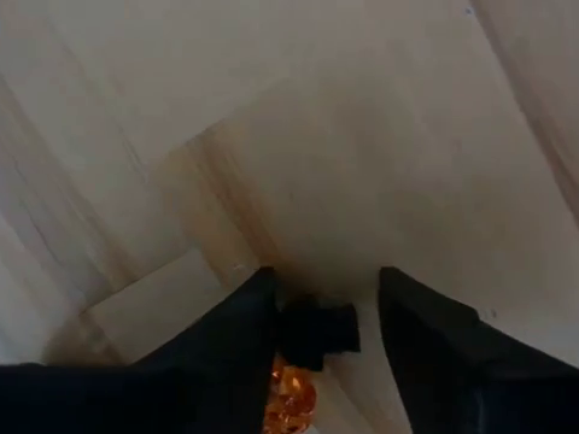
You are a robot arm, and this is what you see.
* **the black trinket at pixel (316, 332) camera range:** 9.8 cm
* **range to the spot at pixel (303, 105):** 10.0 cm
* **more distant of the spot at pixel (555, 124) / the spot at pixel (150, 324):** the spot at pixel (150, 324)
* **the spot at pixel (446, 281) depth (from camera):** 10.4 cm
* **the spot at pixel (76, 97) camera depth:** 10.7 cm
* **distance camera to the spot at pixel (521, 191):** 9.7 cm
